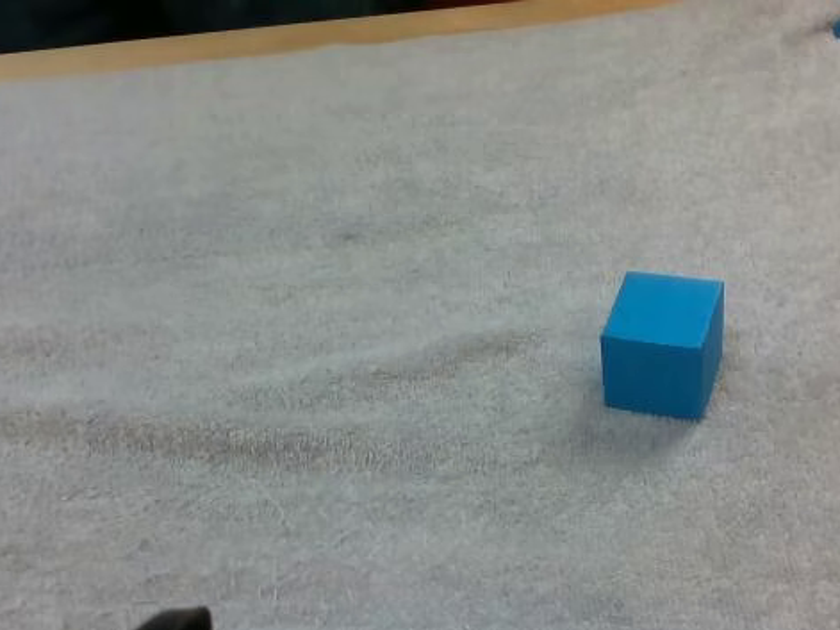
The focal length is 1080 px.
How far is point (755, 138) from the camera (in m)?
0.558
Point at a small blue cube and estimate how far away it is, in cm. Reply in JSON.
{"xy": [662, 339], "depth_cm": 41.1}
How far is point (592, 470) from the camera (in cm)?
42.1
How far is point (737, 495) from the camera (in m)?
0.404
